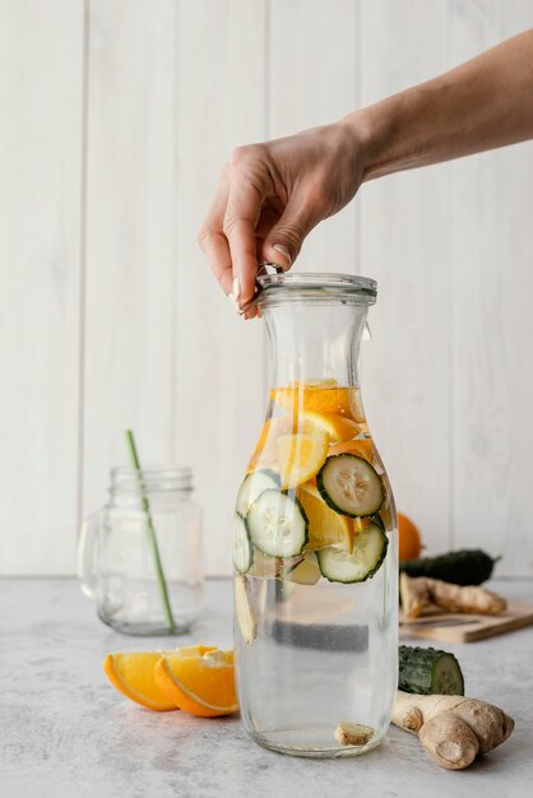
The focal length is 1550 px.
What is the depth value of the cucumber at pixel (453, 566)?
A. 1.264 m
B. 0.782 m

A

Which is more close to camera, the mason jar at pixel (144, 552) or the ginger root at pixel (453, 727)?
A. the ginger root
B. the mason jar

A

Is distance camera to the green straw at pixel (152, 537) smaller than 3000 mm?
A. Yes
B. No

A

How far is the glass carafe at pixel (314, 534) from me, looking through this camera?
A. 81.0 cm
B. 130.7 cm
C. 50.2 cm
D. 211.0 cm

A

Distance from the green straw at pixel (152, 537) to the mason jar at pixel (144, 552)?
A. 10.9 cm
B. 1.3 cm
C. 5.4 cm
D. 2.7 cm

C

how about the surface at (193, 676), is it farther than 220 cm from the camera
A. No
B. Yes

A

